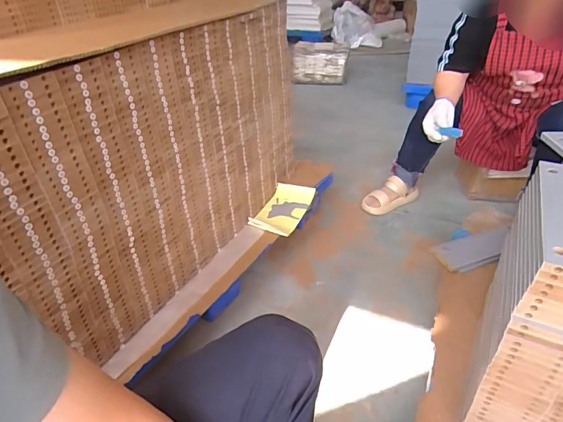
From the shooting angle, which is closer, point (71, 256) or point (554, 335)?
point (554, 335)

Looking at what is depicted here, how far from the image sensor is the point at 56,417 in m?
0.27

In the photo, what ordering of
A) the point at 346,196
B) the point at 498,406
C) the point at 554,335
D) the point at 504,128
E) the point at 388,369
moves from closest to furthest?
the point at 554,335
the point at 498,406
the point at 388,369
the point at 504,128
the point at 346,196

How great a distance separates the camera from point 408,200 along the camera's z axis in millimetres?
1398

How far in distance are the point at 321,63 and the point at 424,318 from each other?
1777 millimetres

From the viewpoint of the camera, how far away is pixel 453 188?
1422mm

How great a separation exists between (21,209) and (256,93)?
629 millimetres

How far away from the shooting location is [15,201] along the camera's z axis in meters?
0.54

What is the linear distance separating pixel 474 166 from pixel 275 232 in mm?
727

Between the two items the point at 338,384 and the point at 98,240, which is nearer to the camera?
the point at 98,240

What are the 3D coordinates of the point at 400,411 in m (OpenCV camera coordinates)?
(0.240, 0.403, 0.800)

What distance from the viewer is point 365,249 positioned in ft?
4.09

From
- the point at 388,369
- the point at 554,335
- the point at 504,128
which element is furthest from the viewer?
the point at 504,128

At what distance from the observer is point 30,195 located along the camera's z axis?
556 mm

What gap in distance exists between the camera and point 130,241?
749 mm

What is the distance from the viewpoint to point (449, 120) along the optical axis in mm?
1028

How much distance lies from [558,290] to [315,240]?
2.916 feet

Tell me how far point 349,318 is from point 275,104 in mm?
610

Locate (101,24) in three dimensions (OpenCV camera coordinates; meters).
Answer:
(-0.378, -0.391, 0.836)

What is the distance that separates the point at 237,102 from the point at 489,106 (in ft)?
2.49

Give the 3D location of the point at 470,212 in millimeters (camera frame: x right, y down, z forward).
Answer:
(638, 6, 1341)

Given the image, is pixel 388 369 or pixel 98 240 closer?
pixel 98 240

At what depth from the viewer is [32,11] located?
72.5 cm
